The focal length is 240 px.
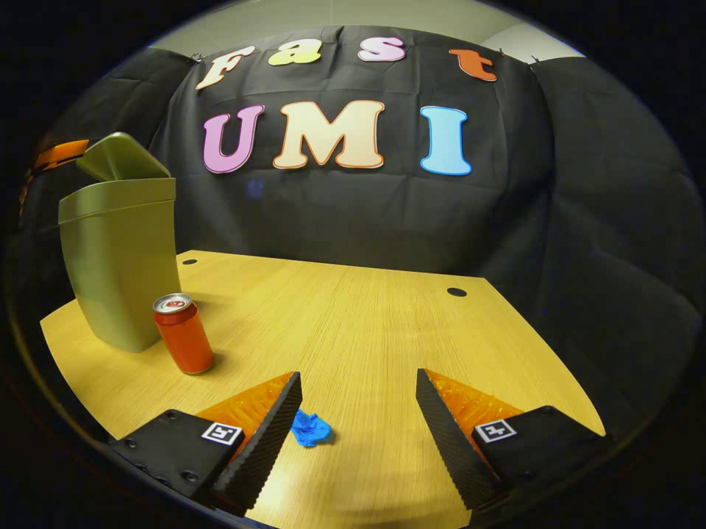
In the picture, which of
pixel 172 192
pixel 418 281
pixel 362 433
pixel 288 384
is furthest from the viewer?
pixel 418 281

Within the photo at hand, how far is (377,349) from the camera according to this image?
33.7 cm

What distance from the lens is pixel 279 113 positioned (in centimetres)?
65.7

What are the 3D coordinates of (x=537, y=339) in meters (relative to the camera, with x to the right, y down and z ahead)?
(0.369, 0.158, 0.355)

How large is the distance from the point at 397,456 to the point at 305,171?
0.80m

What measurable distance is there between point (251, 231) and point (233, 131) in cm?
45.5

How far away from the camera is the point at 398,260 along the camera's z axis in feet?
2.46

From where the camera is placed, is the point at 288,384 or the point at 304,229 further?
the point at 304,229

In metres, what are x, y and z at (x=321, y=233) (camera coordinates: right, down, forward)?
(-0.098, -0.114, 0.757)

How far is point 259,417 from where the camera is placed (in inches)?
3.19

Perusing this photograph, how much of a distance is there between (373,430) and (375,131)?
2.625 feet

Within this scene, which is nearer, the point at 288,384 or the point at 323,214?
the point at 288,384

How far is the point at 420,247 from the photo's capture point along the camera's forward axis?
0.73m

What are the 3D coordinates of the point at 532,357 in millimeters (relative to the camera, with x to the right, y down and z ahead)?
(312, 172, 302)

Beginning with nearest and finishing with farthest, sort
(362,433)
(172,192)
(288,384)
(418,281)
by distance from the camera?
(288,384), (362,433), (172,192), (418,281)

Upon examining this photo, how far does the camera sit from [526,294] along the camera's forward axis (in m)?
0.71

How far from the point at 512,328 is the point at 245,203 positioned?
2.889 feet

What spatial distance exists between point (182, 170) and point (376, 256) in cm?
85.3

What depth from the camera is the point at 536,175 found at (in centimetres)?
59.0

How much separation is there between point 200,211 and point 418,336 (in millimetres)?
907

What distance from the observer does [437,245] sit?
2.351ft

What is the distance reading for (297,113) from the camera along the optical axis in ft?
2.14

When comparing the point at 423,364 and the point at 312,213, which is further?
the point at 312,213
